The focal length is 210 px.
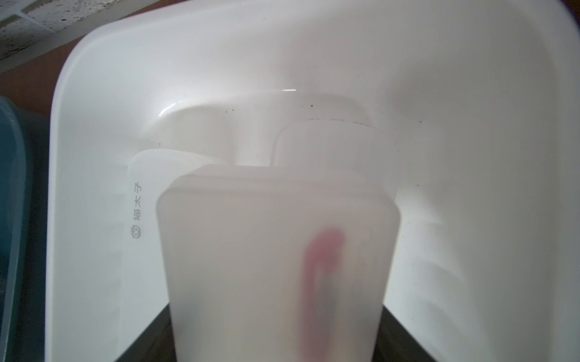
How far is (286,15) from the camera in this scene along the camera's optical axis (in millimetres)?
89

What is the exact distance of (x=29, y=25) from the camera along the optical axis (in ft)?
0.701

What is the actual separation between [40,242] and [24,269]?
0.76 inches

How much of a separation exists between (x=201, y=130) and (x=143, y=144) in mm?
48

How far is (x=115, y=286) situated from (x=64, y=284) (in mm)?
30

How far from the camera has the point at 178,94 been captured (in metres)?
0.142

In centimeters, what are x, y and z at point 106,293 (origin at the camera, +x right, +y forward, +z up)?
(-13.8, 15.3, -7.9)

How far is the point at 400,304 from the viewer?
0.144 meters

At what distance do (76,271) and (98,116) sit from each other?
10.1cm

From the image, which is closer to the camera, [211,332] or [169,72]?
[211,332]

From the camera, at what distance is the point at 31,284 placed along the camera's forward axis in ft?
0.509

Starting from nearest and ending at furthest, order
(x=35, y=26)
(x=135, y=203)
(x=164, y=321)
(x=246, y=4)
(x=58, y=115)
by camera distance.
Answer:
(x=164, y=321) < (x=246, y=4) < (x=58, y=115) < (x=135, y=203) < (x=35, y=26)

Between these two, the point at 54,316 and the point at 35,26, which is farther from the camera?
the point at 35,26

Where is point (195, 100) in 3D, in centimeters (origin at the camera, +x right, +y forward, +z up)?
(-6.7, 14.4, 5.3)

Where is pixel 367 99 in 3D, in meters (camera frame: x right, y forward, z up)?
(0.043, 0.123, 0.043)

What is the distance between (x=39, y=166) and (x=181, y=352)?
0.597 ft

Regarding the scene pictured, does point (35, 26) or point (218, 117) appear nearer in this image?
point (218, 117)

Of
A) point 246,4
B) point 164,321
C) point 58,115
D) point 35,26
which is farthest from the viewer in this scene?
point 35,26

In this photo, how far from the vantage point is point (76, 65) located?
0.112 meters

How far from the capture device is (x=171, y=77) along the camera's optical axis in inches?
5.16

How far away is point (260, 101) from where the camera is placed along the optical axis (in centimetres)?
13.9

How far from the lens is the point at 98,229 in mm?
146

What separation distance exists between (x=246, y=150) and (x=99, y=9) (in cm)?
23.6
